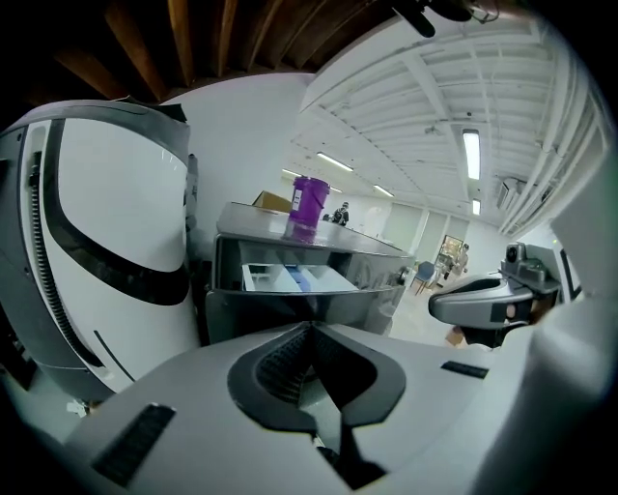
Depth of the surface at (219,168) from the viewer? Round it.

4 feet

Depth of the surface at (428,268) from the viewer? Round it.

10 feet

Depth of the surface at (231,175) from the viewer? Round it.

4 feet

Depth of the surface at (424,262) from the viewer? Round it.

11 feet

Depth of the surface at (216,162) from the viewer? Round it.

4 feet

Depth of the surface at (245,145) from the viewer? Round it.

4 feet

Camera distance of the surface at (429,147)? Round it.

6 feet

